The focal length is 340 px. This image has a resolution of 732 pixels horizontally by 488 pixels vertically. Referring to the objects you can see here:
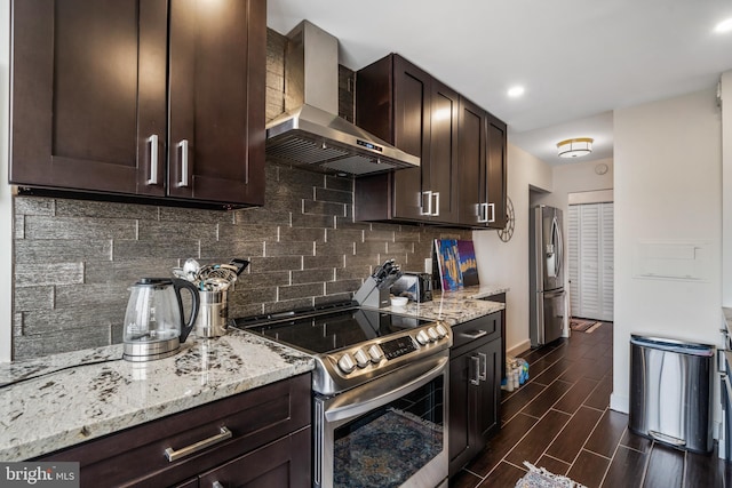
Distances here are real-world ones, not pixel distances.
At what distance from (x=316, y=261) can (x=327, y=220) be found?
0.28m

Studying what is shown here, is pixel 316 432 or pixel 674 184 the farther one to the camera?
pixel 674 184

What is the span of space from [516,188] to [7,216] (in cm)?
440

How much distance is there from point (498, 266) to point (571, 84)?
79.4 inches

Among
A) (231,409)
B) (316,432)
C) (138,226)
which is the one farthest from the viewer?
(138,226)

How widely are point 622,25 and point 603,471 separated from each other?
2.55 m

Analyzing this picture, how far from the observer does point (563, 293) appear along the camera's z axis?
4.97 metres

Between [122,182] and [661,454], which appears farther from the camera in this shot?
[661,454]

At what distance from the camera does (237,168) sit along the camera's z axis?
53.2 inches

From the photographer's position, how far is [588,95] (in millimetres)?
2631

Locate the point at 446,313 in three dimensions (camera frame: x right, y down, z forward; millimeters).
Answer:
(475, 411, 1989)

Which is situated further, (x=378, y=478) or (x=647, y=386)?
(x=647, y=386)

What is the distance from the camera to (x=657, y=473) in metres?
2.03

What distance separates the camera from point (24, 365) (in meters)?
1.10

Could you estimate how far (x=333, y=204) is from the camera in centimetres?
218

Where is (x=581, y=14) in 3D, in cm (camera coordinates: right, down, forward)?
(109, -116, 171)

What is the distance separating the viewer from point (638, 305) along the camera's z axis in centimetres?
276

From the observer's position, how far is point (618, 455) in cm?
220

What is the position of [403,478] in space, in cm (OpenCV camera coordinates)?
(16, 103, 149)

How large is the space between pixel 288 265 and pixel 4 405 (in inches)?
48.2

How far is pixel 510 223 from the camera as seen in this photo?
409 cm

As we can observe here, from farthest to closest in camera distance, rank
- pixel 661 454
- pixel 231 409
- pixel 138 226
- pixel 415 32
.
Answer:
pixel 661 454, pixel 415 32, pixel 138 226, pixel 231 409

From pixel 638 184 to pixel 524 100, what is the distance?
3.83 ft
